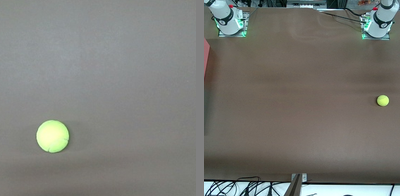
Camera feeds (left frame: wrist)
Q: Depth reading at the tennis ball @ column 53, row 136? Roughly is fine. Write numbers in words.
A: fifty-five centimetres
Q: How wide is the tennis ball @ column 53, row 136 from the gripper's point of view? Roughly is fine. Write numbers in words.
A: seven centimetres
